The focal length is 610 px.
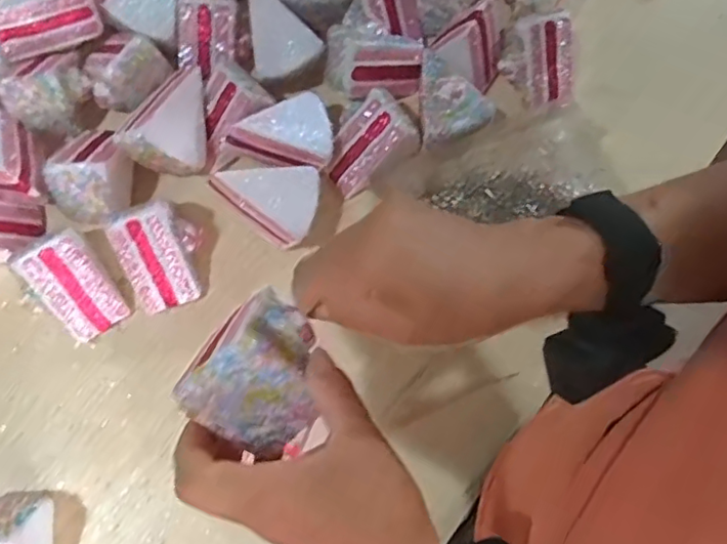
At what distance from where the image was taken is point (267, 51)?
1.815ft

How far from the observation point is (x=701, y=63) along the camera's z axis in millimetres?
682

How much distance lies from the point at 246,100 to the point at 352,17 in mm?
148

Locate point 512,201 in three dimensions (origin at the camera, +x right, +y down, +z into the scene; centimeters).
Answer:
(14.1, -6.7, 57.8)

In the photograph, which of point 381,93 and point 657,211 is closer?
point 657,211

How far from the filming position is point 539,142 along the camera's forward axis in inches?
24.14

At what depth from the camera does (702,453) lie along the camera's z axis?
26.2 centimetres

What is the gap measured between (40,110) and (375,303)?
0.42 meters

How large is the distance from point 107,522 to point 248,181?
0.30 m

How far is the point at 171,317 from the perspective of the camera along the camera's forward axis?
1.781 feet

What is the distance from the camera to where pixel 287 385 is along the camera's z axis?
0.30 metres

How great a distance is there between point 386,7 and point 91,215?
1.106ft

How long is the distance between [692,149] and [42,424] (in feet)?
2.22

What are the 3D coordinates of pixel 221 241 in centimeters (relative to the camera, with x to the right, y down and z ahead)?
(-13.1, -2.8, 56.4)

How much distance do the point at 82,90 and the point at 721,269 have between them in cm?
53.7

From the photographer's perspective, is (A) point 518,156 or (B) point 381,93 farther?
(A) point 518,156

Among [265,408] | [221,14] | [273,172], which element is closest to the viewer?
[265,408]

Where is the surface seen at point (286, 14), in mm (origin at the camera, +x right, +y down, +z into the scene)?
(-70, -234, 556)

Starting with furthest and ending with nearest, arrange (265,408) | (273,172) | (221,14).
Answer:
(221,14) → (273,172) → (265,408)

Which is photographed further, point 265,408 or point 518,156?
point 518,156

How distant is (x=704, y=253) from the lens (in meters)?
0.31

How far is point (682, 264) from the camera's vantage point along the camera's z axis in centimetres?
31.0

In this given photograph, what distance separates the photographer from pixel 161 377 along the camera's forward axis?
1.721 ft
